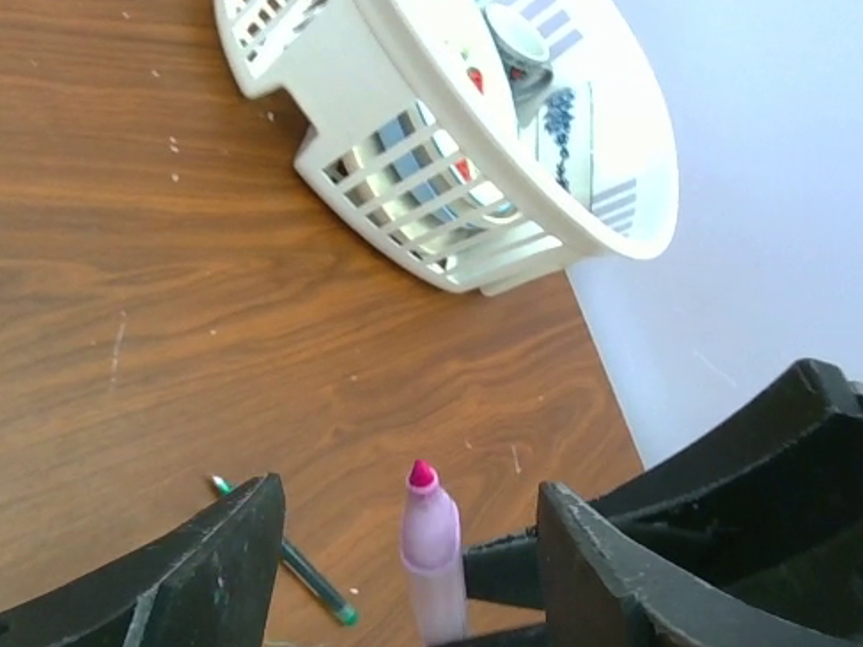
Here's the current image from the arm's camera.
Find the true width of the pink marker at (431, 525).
1.5 cm.
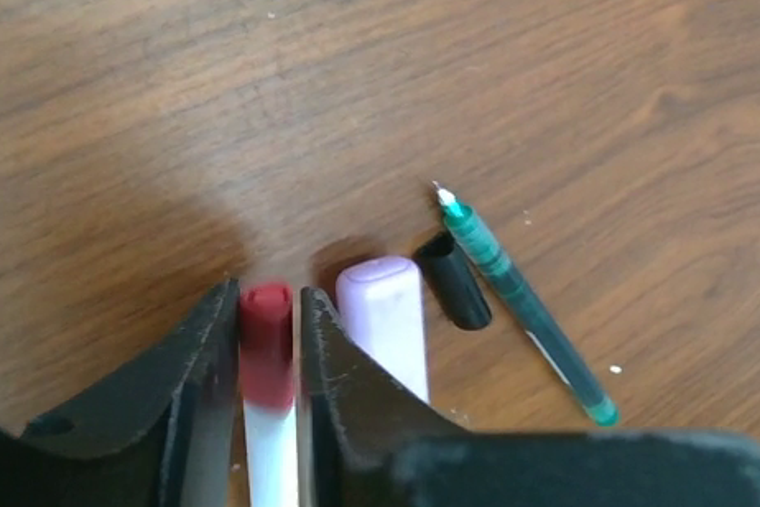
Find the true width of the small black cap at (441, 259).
1.2 cm.
